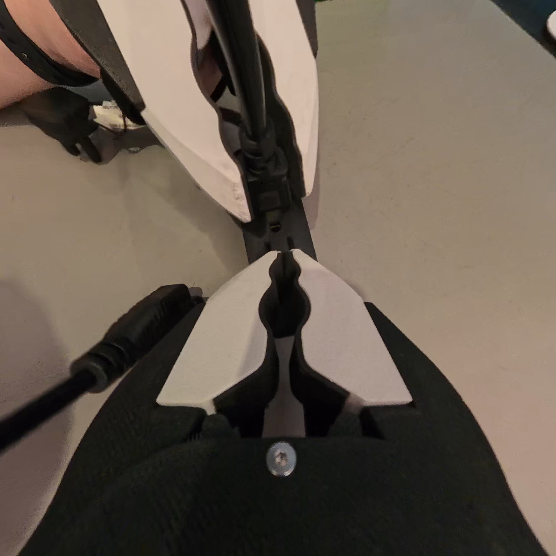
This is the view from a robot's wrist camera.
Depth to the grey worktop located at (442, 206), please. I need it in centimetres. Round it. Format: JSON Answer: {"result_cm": 18}
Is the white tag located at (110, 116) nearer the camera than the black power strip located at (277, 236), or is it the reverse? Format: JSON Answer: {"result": "black power strip"}
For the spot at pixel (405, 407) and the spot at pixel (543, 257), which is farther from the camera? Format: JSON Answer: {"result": "spot at pixel (543, 257)"}
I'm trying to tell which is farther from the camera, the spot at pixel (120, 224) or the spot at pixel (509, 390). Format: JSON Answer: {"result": "spot at pixel (120, 224)"}
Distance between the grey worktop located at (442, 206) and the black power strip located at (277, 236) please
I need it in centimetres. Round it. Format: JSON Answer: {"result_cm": 13}
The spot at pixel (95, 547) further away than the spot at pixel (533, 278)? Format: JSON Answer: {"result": false}
